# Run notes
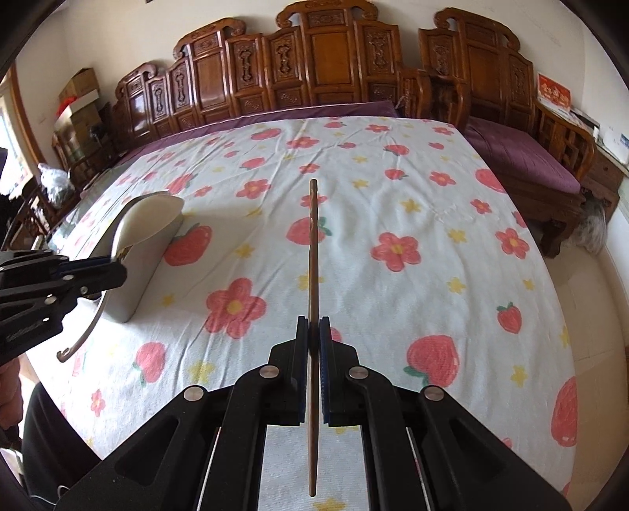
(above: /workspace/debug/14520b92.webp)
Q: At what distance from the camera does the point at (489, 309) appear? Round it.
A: 19 cm
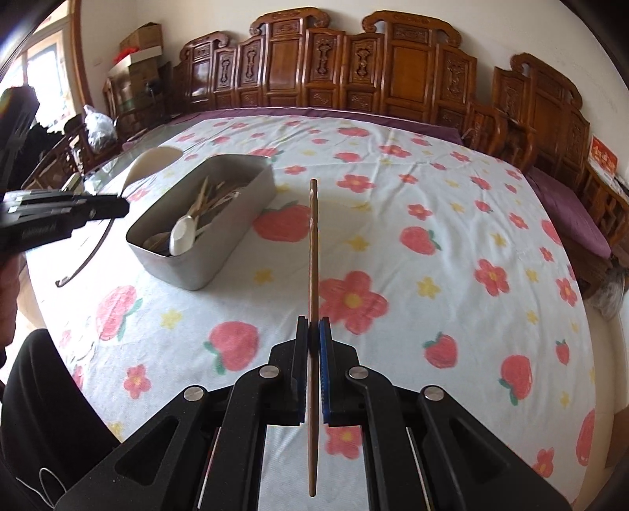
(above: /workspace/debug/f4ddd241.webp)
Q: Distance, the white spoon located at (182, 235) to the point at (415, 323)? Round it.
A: 25 cm
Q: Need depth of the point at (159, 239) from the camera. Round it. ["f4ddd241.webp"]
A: 28 cm
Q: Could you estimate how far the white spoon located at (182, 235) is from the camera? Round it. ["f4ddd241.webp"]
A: 23 cm
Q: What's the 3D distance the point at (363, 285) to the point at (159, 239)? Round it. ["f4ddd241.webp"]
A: 26 cm
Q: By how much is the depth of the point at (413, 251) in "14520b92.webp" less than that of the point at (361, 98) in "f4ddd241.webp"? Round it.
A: 78 cm
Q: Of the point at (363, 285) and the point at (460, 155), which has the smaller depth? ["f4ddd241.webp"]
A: the point at (363, 285)
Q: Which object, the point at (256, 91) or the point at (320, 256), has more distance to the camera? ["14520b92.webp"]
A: the point at (256, 91)
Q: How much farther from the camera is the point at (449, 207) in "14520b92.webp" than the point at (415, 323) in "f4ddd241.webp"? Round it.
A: 8 cm
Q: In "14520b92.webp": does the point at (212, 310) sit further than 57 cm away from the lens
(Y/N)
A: N
